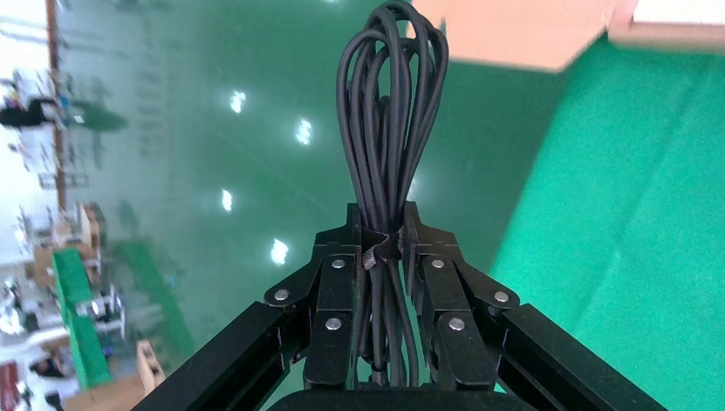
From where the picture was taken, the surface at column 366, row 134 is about 6 in away.
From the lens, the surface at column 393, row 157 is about 6 in away.
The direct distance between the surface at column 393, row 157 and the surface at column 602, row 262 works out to 14 in.
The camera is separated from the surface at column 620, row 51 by 14 in.
